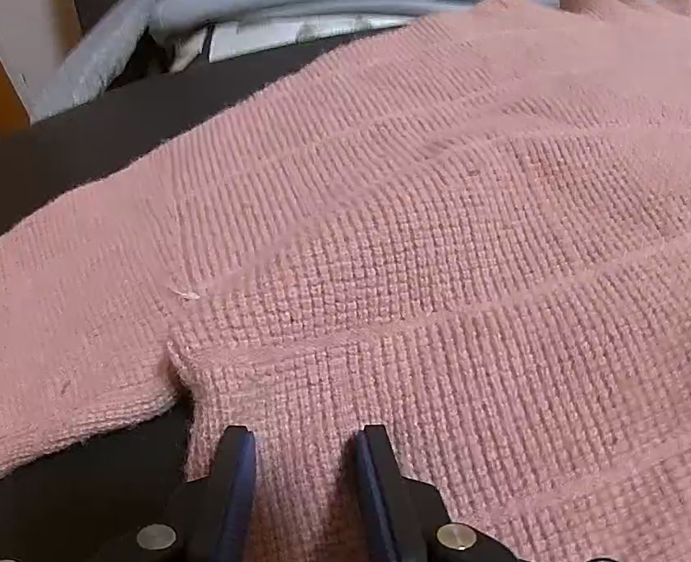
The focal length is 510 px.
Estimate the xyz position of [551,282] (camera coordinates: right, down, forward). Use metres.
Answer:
(0.063, 0.000, 0.144)

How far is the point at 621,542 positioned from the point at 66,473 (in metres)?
0.167

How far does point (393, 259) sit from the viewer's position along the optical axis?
0.160 meters

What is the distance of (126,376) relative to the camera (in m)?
0.157

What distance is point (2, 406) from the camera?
0.157 meters

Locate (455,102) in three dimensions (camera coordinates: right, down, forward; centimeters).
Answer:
(5.2, -8.2, 21.9)

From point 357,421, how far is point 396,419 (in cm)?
1.0

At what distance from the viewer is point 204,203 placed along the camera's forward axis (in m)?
0.209

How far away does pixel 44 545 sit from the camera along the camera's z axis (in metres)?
0.123

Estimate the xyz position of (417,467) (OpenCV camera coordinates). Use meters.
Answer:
(0.018, 0.046, 0.118)

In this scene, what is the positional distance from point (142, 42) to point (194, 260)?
604 mm

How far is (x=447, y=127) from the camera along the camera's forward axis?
0.672 feet

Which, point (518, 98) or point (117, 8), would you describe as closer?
point (518, 98)

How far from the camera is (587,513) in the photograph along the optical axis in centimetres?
10.0

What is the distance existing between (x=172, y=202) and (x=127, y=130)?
112 mm

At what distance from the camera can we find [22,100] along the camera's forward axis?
1.078 metres

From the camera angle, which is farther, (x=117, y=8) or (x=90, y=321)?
(x=117, y=8)

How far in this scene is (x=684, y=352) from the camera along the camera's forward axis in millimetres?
119

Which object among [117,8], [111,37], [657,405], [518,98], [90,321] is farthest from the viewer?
[117,8]

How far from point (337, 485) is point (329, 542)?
0.049 ft

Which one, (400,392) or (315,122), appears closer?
(400,392)

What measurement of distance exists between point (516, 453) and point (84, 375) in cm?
14.4

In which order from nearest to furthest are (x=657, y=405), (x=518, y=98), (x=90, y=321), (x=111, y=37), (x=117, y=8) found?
(x=657, y=405)
(x=90, y=321)
(x=518, y=98)
(x=111, y=37)
(x=117, y=8)
